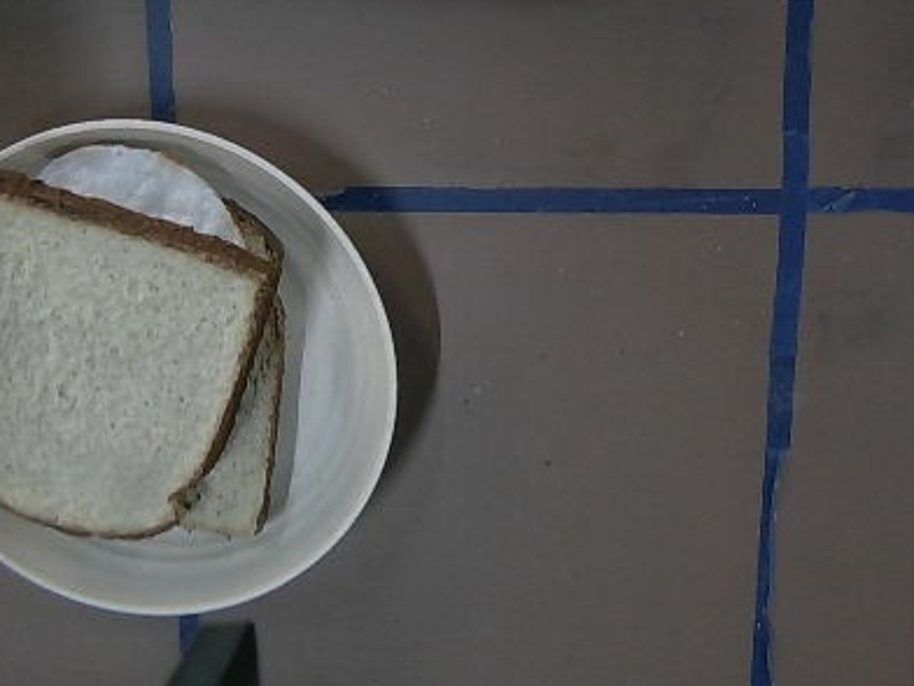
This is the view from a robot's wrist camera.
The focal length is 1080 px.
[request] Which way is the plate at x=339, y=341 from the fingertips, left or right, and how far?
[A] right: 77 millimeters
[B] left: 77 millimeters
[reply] [B] left: 77 millimeters
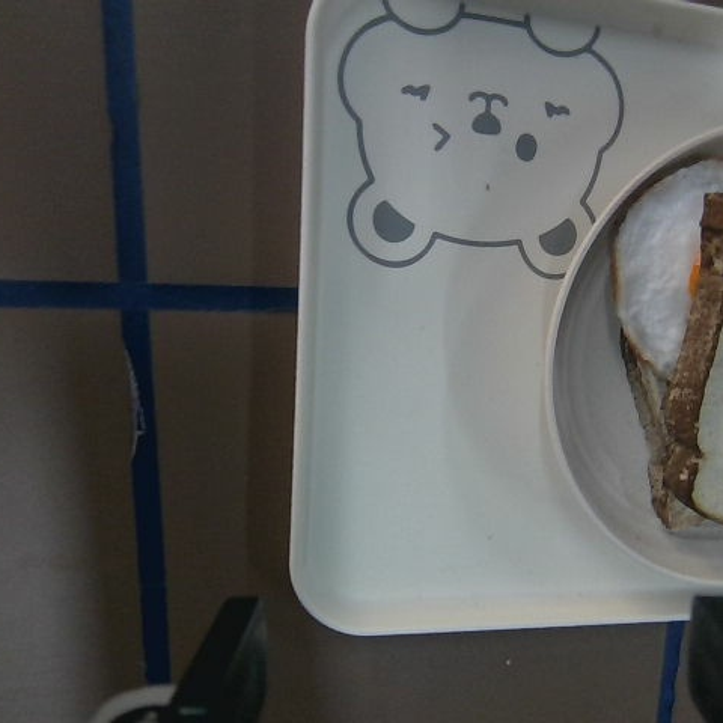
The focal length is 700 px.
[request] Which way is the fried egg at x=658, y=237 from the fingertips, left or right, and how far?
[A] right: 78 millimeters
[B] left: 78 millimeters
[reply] [A] right: 78 millimeters
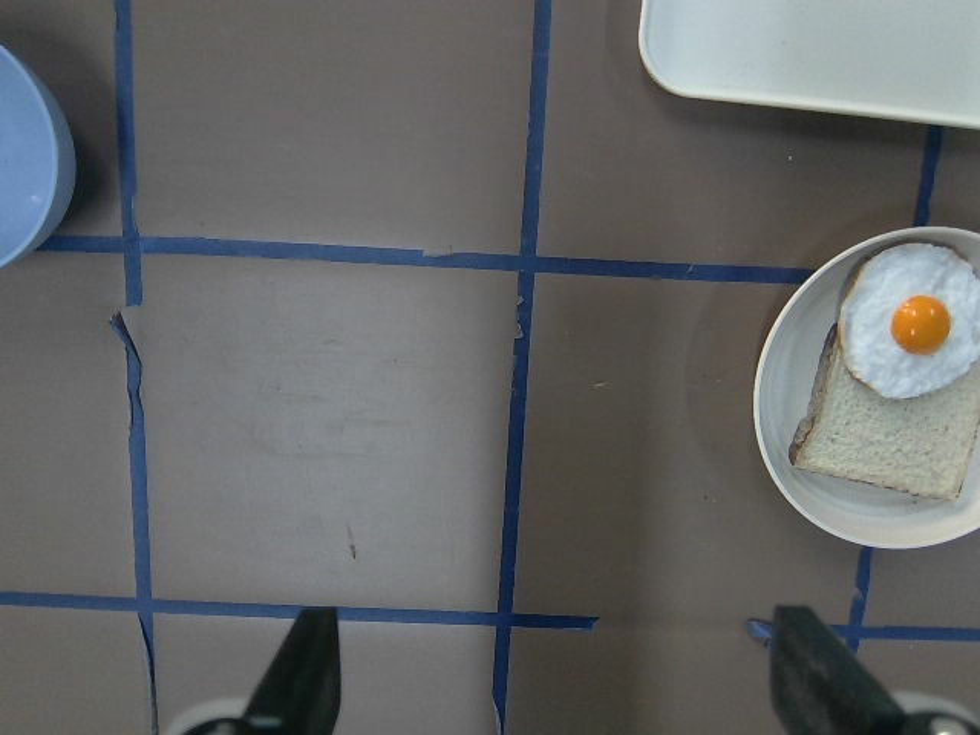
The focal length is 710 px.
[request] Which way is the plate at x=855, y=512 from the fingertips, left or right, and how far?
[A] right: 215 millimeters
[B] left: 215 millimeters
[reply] [A] right: 215 millimeters
